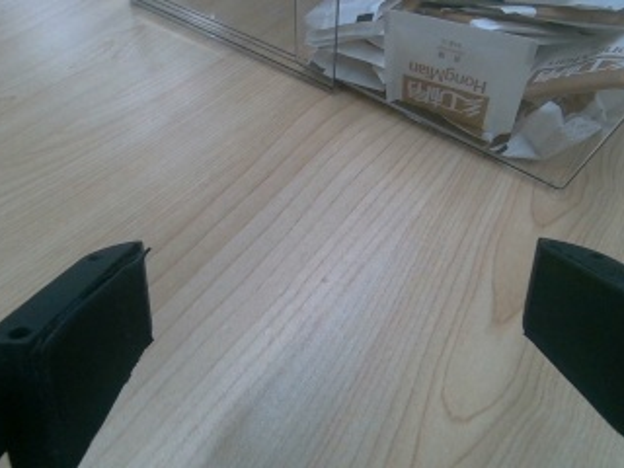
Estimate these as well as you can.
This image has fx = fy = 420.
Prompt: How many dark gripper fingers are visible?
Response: There are two gripper fingers.

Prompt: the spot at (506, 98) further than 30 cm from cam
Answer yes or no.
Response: No.

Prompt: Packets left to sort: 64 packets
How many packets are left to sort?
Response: 64 packets

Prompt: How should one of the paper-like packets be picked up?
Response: Pinch it gently by an edge so that it doesn't tear or get crushed.

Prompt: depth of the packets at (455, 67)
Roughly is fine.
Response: 19 cm.

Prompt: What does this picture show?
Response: A close view of a light wood-grain surface with two dark gripper fingers at the sides and a clear container of white and brown packets at the top right.

